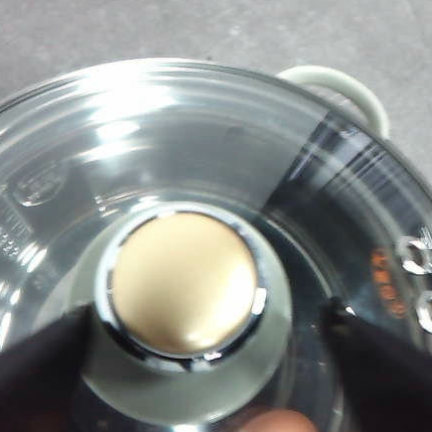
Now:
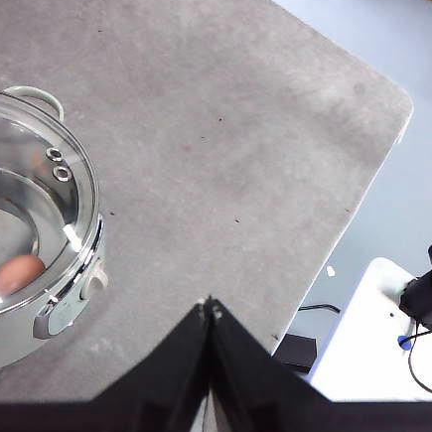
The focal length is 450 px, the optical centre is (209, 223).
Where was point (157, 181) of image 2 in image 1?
out of view
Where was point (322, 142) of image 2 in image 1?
out of view
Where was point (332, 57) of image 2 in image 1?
out of view
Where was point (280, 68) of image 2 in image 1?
out of view
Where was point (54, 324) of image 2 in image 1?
out of view
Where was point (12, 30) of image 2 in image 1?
out of view
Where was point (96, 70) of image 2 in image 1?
[371, 19]
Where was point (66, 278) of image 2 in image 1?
out of view
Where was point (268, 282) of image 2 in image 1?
out of view
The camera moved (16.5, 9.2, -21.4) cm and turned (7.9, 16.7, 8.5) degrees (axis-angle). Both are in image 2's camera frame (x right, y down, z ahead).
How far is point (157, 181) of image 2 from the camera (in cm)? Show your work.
Same point in image 1: out of view, so can't triangulate
Depth by eye ≈ 61.1 cm
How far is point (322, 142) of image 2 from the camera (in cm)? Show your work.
Same point in image 1: out of view, so can't triangulate
Depth by eye ≈ 74.5 cm
